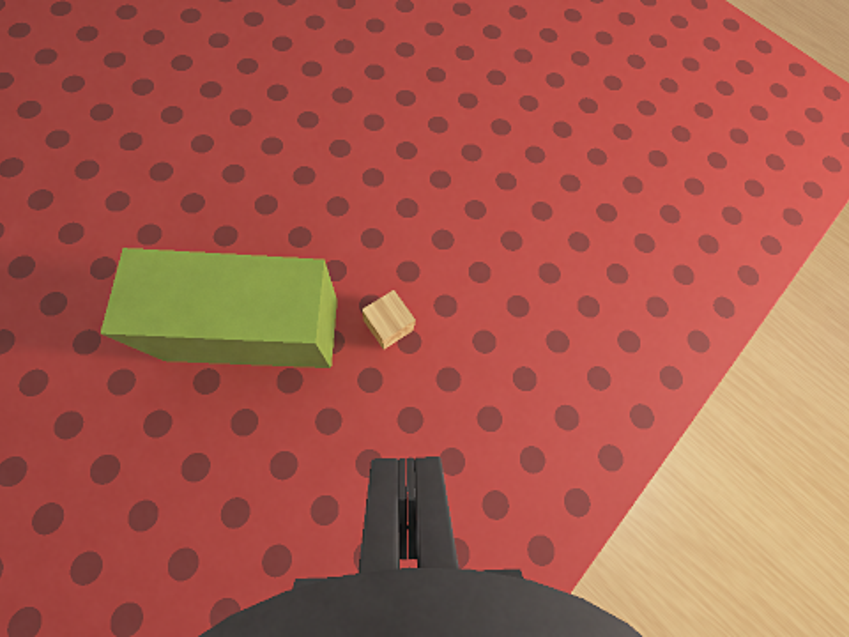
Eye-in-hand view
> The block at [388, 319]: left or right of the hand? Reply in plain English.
To bring the tool in line with the block at [388, 319], nudge it left.
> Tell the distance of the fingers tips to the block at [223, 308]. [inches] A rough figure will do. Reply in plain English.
The block at [223, 308] is located 7 inches from the end effector's fingertips.
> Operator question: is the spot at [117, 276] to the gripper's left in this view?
yes
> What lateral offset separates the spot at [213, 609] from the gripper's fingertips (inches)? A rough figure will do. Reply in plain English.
The side offset from the fingertips to the spot at [213, 609] works out to 5 inches to the left.
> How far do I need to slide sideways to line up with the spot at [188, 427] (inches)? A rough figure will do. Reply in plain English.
The left/right displacement of the spot at [188, 427] relative to the tool tip is 6 inches to the left.
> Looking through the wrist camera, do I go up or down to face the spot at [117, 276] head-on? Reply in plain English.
In my own camera frame, to point at the spot at [117, 276] I have to go up.
